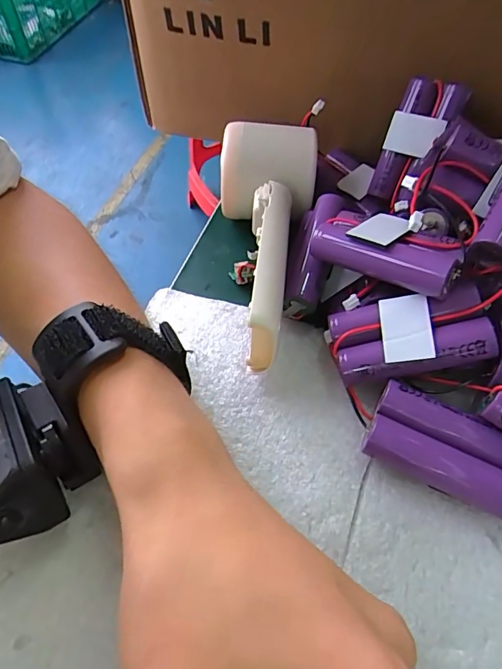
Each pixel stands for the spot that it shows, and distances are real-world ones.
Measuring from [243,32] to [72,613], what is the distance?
0.304 meters

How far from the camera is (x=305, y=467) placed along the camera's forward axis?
200 millimetres

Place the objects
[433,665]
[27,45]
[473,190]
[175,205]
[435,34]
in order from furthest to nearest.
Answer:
[27,45] → [175,205] → [435,34] → [473,190] → [433,665]

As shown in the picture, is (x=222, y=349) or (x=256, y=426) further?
(x=222, y=349)

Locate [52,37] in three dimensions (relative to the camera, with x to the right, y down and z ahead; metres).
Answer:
(-0.881, -1.322, 2.025)

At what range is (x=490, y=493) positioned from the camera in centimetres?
18.4

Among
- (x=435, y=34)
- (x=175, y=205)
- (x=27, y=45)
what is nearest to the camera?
(x=435, y=34)

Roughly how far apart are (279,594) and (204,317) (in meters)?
0.159

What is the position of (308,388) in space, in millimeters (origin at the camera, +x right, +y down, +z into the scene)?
(28, 26, 222)

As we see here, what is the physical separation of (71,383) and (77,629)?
90 millimetres

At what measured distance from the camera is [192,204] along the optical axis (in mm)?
1342

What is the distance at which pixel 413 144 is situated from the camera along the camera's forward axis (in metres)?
0.254

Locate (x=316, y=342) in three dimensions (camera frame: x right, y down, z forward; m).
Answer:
(0.034, 0.004, 0.238)

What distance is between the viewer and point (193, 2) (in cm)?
26.3

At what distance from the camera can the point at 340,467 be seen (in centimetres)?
19.9

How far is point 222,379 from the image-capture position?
22.8cm

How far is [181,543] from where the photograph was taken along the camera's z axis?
125 millimetres

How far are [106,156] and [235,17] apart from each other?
5.072ft

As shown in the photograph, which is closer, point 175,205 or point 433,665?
point 433,665

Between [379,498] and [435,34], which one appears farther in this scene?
[435,34]

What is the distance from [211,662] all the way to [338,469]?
104 mm

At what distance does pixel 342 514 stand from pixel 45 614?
12.0 centimetres

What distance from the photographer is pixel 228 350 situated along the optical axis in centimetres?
23.7
